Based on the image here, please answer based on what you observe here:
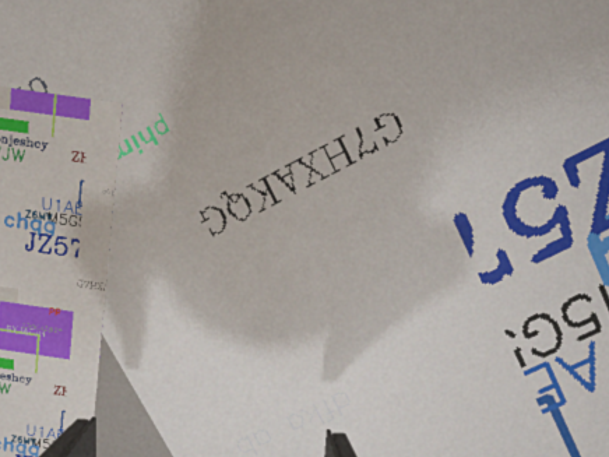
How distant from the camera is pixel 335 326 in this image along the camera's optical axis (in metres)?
0.148

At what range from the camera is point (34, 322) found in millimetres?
138

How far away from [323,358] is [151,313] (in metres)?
0.062

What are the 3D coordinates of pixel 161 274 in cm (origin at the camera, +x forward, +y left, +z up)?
(14.1, 5.0, -1.6)

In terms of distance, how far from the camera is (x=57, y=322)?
0.454 feet

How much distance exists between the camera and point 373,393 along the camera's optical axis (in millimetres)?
151

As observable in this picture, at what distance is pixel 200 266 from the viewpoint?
0.466ft

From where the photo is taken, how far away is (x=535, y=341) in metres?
0.155

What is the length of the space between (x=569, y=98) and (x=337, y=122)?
73 mm

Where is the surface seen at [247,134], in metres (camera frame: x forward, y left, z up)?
(0.141, 0.019, 0.031)

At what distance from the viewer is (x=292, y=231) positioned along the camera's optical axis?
0.474 feet

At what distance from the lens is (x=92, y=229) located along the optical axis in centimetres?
13.8

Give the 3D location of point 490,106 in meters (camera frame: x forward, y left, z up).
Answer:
(0.148, -0.058, 0.038)

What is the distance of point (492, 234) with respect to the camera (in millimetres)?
151

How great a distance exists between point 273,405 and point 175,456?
4.1 centimetres
